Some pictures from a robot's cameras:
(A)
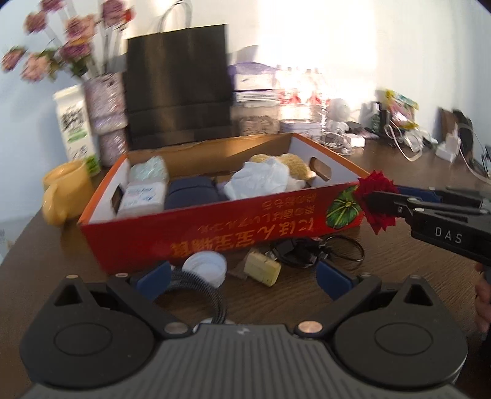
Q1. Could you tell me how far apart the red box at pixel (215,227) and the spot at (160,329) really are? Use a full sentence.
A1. In the real scene, the red box at pixel (215,227) and the spot at (160,329) are separated by 15.6 cm, point to point.

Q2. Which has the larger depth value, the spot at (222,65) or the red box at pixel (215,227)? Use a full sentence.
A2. As for the spot at (222,65) and the red box at pixel (215,227), the farther away is the spot at (222,65).

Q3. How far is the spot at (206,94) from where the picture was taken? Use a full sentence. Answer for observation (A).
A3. The spot at (206,94) lies at roughly 49.2 cm from the camera.

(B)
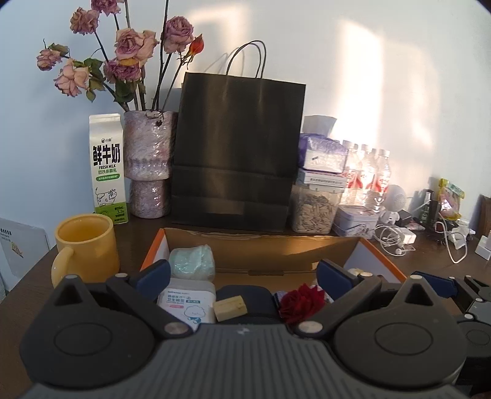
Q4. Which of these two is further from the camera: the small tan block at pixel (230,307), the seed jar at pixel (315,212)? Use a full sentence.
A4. Comparing the seed jar at pixel (315,212) and the small tan block at pixel (230,307), the more distant object is the seed jar.

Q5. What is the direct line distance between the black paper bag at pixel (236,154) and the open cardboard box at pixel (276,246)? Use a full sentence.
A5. The actual distance between the black paper bag at pixel (236,154) and the open cardboard box at pixel (276,246) is close to 21.3 cm.

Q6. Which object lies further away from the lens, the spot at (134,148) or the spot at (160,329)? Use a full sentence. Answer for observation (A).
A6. Comparing the spot at (160,329) and the spot at (134,148), the more distant object is the spot at (134,148).

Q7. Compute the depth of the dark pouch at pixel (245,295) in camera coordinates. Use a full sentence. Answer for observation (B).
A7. The dark pouch at pixel (245,295) sits 24.5 cm from the camera.

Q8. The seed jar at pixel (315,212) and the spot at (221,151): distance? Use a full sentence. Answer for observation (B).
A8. The distance separating the seed jar at pixel (315,212) and the spot at (221,151) is roughly 24.2 cm.

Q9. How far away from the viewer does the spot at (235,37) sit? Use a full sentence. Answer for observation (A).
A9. The camera's distance to the spot at (235,37) comes out to 52.0 cm.

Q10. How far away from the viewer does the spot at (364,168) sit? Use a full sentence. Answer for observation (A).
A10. The photo places the spot at (364,168) at a depth of 45.3 cm.

